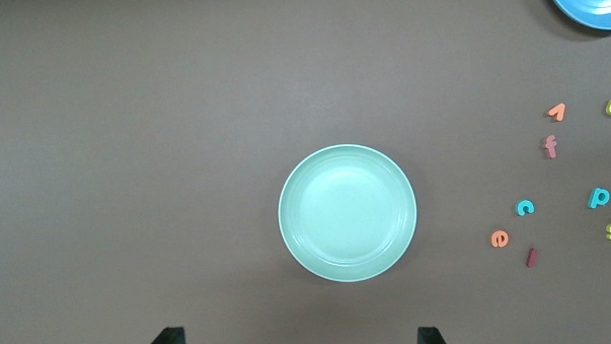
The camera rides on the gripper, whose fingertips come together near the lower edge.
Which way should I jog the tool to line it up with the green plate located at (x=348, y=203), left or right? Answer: Right
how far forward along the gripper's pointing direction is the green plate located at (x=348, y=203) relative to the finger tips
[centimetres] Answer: 41.7 centimetres
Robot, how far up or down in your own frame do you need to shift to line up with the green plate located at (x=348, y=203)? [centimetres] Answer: 0.2 centimetres up
